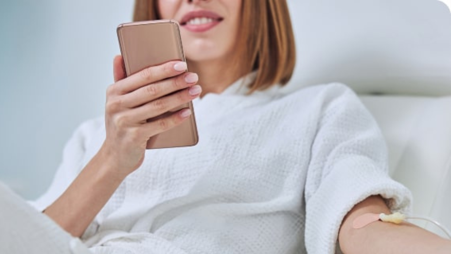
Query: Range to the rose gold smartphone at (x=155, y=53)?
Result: 106.7 cm
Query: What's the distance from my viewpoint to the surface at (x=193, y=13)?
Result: 129.2 cm
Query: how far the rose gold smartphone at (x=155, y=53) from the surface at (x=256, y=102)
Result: 27.1 cm
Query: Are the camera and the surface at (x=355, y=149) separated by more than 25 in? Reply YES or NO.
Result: YES
